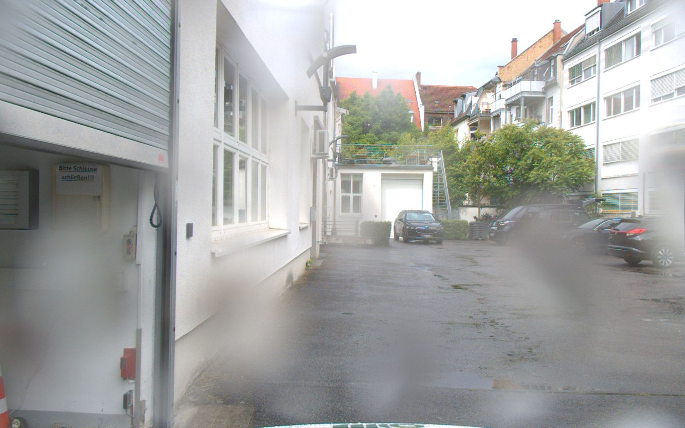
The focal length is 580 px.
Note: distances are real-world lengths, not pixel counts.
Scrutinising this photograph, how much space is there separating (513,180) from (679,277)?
1081 inches

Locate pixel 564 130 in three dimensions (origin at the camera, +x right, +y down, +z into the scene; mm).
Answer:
(16679, -5891, 44367)

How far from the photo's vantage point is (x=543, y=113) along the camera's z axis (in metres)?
47.8

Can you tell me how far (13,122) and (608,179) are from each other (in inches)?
1592

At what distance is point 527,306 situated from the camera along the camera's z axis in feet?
29.2

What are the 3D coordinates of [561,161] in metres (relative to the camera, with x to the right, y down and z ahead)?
(13.66, -3.03, 36.91)

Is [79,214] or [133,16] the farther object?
[79,214]

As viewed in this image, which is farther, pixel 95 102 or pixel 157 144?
pixel 157 144

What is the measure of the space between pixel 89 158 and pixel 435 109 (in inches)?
3023

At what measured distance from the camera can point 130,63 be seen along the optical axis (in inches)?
121

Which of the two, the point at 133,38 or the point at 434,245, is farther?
the point at 434,245

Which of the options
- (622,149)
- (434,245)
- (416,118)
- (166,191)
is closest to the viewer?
(166,191)

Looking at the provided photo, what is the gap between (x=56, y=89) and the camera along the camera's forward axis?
2.38m

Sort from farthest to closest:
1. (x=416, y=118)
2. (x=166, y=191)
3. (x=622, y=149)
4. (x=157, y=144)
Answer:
(x=416, y=118), (x=622, y=149), (x=166, y=191), (x=157, y=144)

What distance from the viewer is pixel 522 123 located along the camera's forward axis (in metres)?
47.1

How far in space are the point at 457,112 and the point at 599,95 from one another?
2808 centimetres

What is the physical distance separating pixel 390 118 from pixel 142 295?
6171cm

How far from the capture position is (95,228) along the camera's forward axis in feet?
12.2

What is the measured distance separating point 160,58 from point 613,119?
38.9 m

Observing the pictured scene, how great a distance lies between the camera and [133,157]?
10.7 ft

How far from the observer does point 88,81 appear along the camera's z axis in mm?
2632

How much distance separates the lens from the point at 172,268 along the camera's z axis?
384 cm

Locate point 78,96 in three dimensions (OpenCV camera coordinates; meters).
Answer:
(-1.19, -0.48, 2.54)
